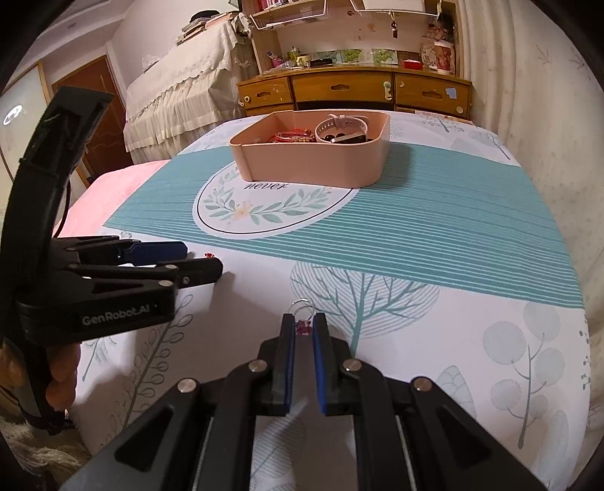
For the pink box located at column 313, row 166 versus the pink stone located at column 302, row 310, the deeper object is the pink box.
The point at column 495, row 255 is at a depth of 135 millimetres.
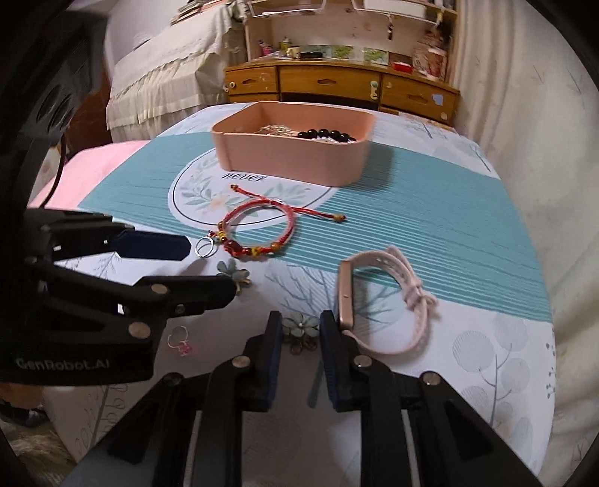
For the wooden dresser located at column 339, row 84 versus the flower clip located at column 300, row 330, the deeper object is the wooden dresser.
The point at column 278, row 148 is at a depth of 199 millimetres.
